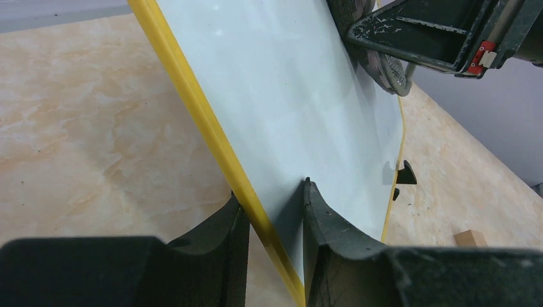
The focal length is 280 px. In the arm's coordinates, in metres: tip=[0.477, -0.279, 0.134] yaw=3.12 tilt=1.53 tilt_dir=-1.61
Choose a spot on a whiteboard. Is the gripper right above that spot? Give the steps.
Whiteboard: at (302, 121)
Where the gripper would land: (276, 189)
Offset right in the picture ~ 0.006 m
Offset up in the picture ~ 0.032 m
Picture right, in the arm's axes = (cos(yaw), sin(yaw)) = (cos(3.12), sin(3.12)) = (-1.000, 0.022)
Picture up, in the arm's axes = (-sin(yaw), cos(yaw)) = (-0.022, -1.000)
Move = offset right * picture right + offset up * picture up = 0.006 * (-1.000, 0.022) + 0.032 * (-0.022, -1.000) = (-0.007, -0.032) m
Target = tip + move = (0.477, -0.279) + (-0.007, -0.032) = (0.470, -0.311) m
Length of the move = sqrt((-0.007)**2 + (-0.032)**2) = 0.033 m
Lined up (within 0.02 m)? 0.033 >= 0.02, so no
